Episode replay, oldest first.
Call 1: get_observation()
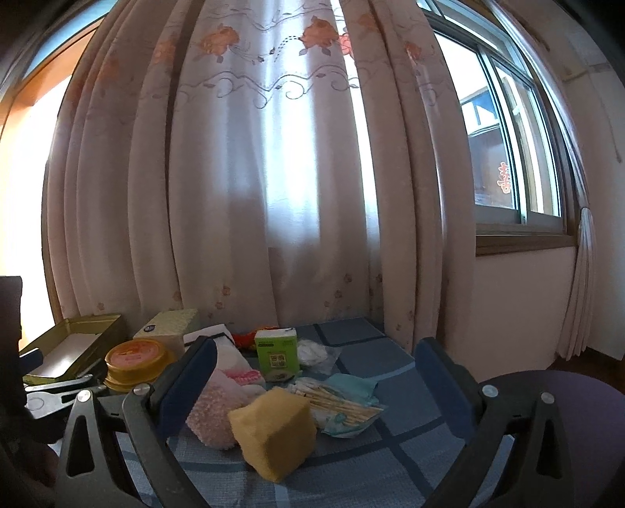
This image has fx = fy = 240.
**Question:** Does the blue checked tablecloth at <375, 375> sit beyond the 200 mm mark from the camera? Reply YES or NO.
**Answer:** YES

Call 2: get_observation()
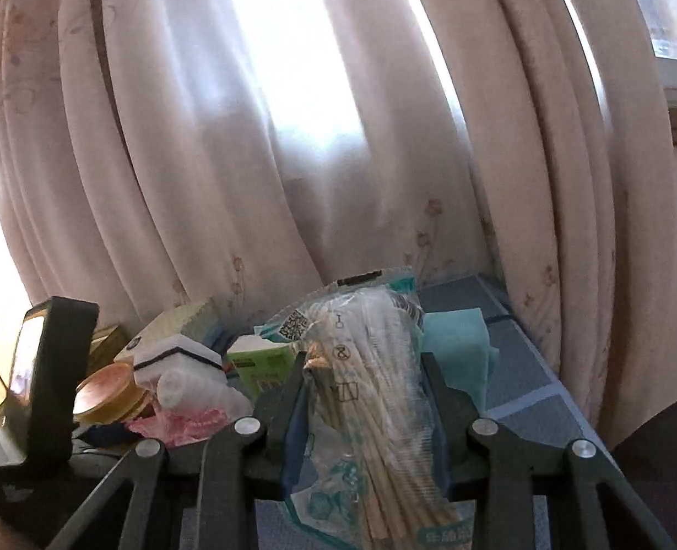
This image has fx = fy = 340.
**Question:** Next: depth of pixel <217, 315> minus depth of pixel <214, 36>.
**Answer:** Around 149 mm

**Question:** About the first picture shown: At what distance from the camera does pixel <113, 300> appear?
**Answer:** Around 369 mm

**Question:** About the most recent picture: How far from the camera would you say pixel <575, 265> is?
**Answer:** Around 209 mm

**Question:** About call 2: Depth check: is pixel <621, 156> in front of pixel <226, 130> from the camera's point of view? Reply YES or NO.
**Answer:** YES

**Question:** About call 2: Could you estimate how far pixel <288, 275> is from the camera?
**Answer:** Around 389 mm

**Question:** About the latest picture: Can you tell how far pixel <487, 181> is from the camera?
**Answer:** Around 242 mm

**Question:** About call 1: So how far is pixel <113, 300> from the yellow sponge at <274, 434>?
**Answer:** Around 467 mm

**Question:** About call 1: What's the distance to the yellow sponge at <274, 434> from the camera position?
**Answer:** Around 129 mm

